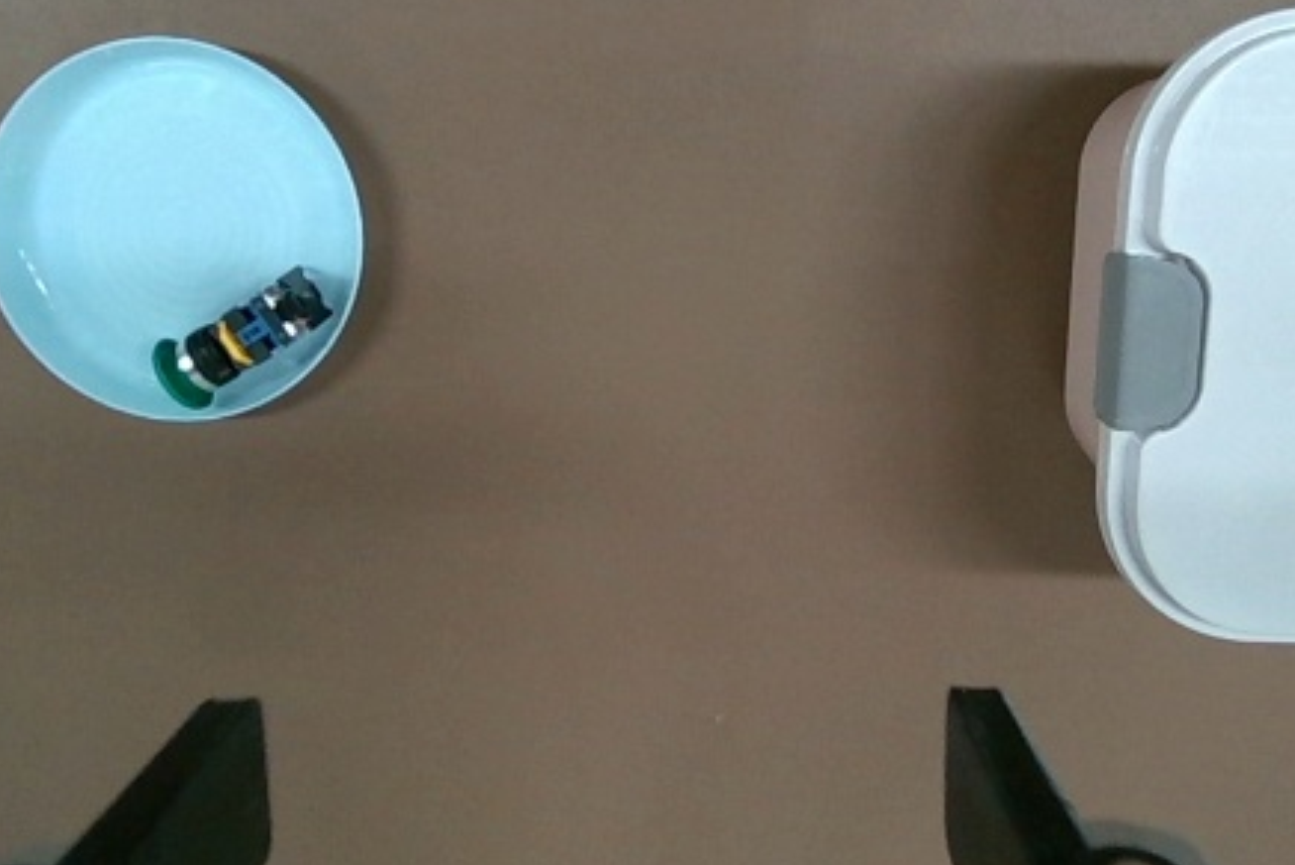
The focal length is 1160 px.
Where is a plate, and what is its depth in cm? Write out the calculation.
Position in the image: (158, 176)
Edge pixels: (29, 89), (311, 370)
Span in pixels = √((311 − 29)² + (370 − 89)²) = 398 px
True span ≈ 18.8 cm
Depth = focal length × true span / span in pixels = 1160 × 18.8 / 398 = 54.8 cm
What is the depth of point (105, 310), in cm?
57.2
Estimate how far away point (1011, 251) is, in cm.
56.5
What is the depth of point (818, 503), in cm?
58.8
